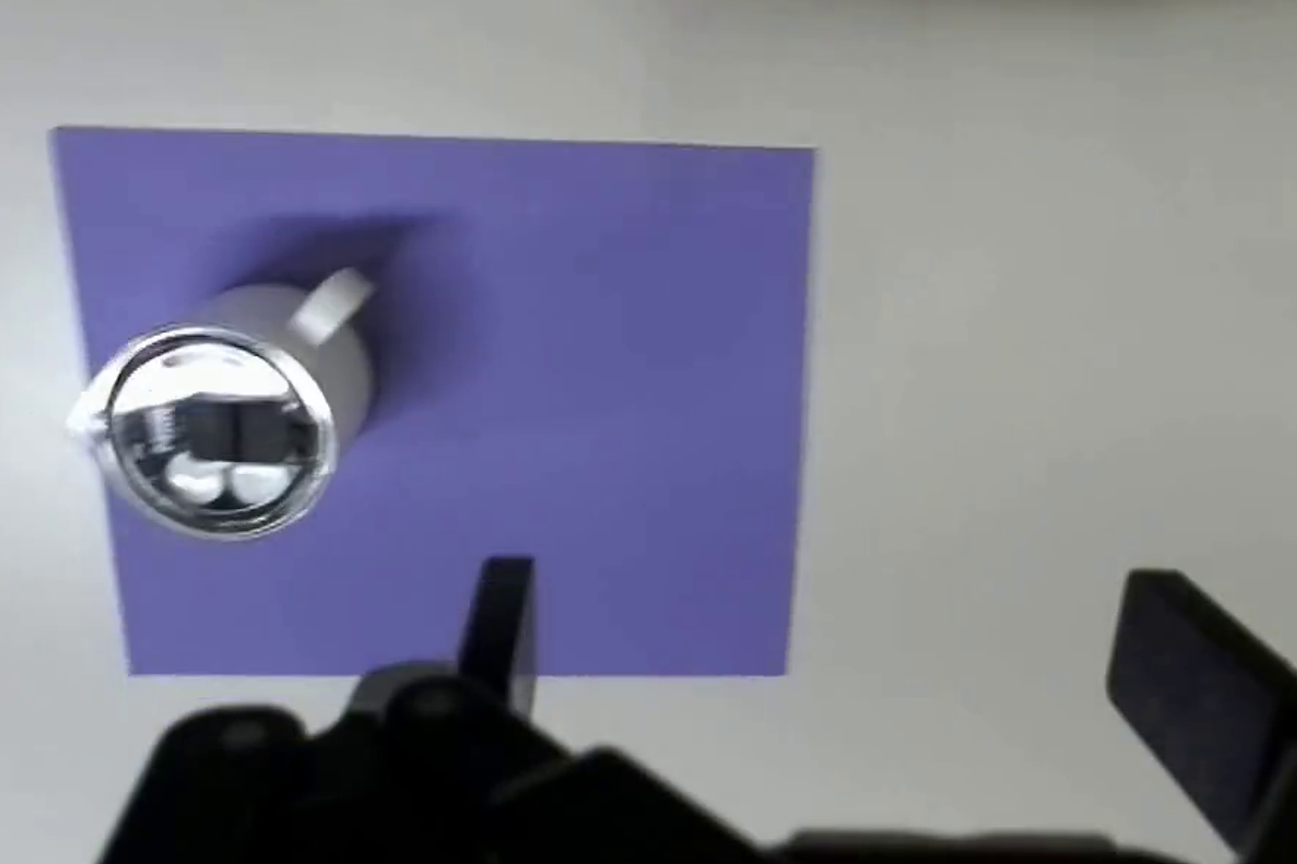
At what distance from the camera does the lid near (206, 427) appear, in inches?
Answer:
Around 16.0in
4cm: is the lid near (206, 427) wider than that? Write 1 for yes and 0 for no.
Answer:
1
